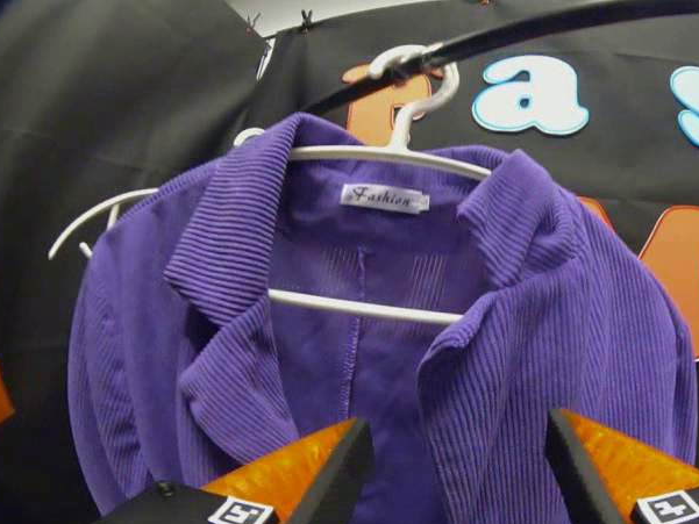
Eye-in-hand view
Checking point (335, 189) against point (689, 180), the farther from the camera turns out to be point (689, 180).
The range from the camera to point (596, 21) is 4.9 in.
From the lens, point (525, 377) is about 6.5 in away.
